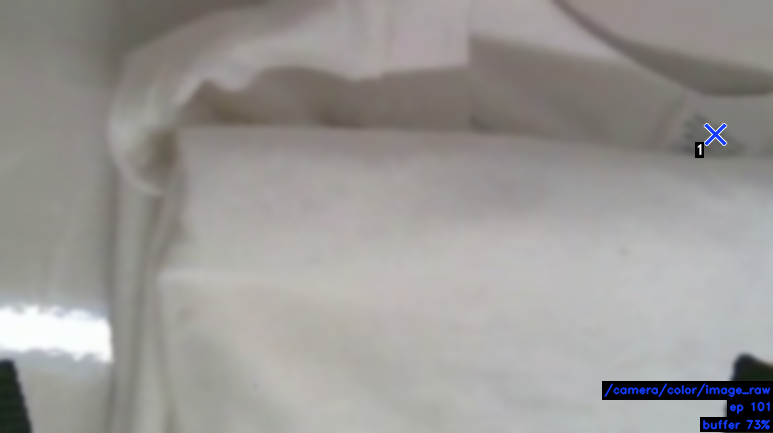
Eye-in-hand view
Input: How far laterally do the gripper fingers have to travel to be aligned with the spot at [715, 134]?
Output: 8.6 centimeters to the right
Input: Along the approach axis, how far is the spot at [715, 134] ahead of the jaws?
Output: 10.1 centimeters
